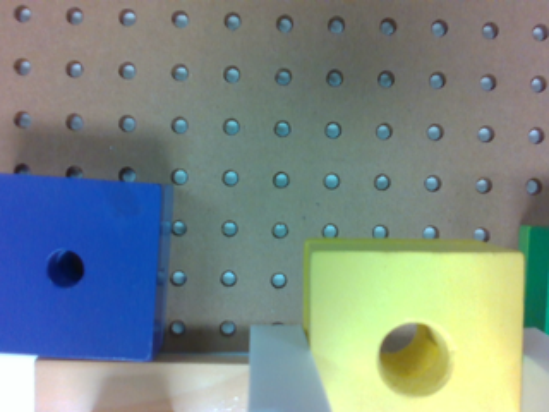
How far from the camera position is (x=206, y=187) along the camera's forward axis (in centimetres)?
26.1

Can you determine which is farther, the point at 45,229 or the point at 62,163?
the point at 62,163

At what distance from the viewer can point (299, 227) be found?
0.263 meters

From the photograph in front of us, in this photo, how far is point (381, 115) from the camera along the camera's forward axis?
26.2 cm

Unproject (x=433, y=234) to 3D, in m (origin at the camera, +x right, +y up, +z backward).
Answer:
(0.080, -0.015, -0.267)

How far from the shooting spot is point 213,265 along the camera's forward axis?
26.3cm

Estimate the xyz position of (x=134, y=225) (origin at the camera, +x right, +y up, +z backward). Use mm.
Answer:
(-62, -9, -232)

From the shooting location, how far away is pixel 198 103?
0.850 feet

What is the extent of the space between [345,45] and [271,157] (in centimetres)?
6.6

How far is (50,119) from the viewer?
0.258 meters

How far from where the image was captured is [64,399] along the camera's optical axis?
0.813ft

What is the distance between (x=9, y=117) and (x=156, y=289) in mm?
112

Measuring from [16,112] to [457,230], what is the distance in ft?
0.738

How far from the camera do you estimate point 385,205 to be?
10.40 inches

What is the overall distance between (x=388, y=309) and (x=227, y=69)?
17.5 centimetres

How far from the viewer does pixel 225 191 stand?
26.2 cm

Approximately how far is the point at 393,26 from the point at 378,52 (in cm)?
1.5

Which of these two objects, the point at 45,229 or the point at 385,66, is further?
the point at 385,66

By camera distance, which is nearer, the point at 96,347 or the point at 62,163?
the point at 96,347

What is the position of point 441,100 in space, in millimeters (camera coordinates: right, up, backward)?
(82, 52, -262)

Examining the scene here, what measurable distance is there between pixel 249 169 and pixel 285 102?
0.038m
